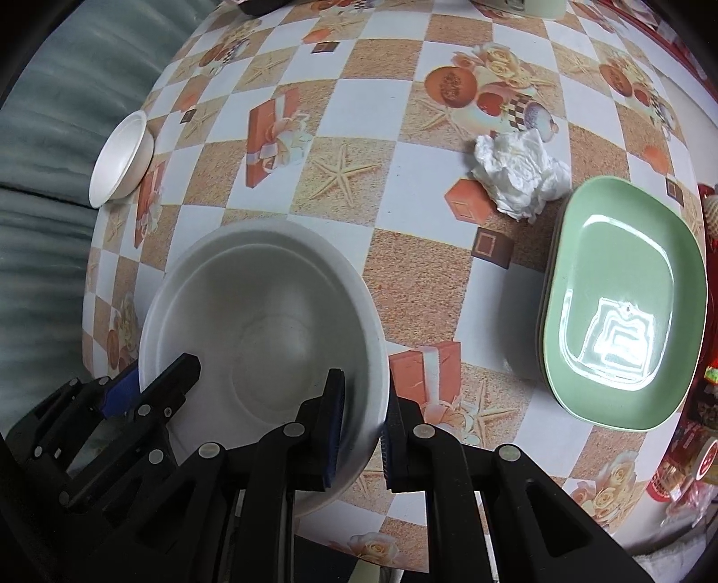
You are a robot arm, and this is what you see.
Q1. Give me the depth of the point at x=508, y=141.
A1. 12.7 centimetres

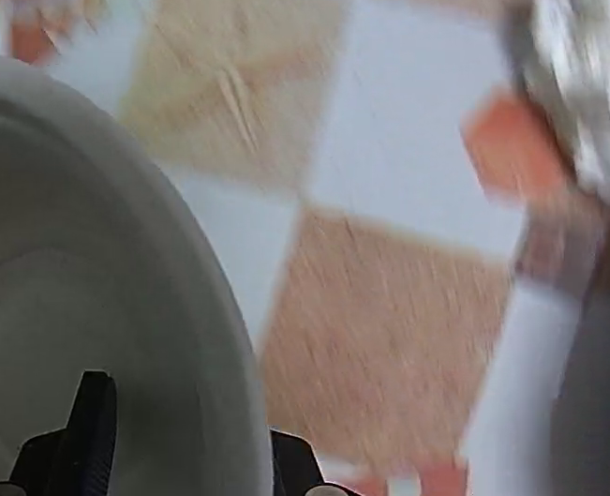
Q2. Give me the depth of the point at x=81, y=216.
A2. 11.3 centimetres

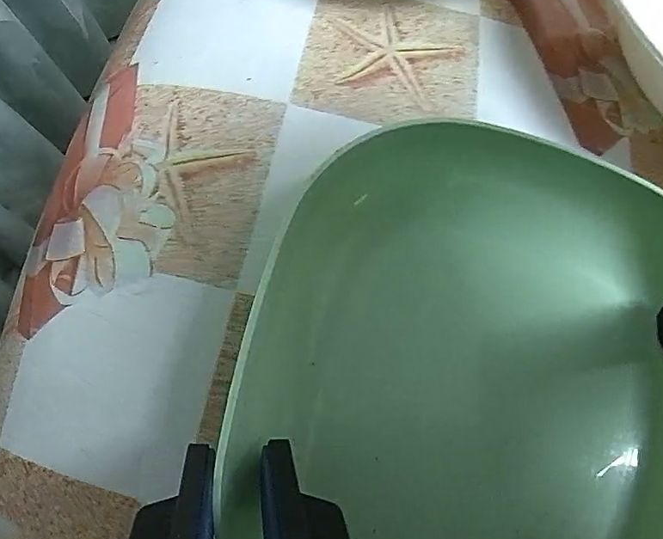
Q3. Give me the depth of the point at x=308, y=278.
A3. 13.3 centimetres

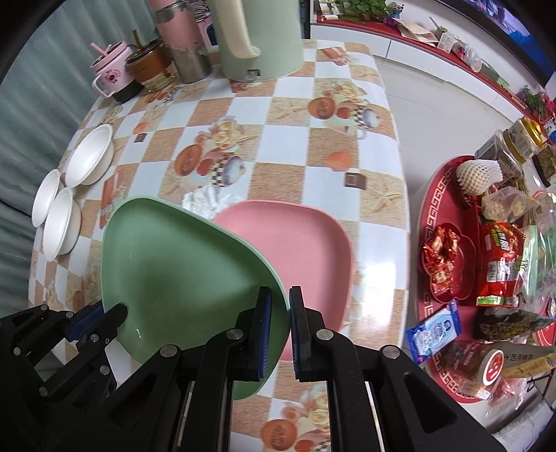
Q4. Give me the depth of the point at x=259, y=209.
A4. 20.9 centimetres

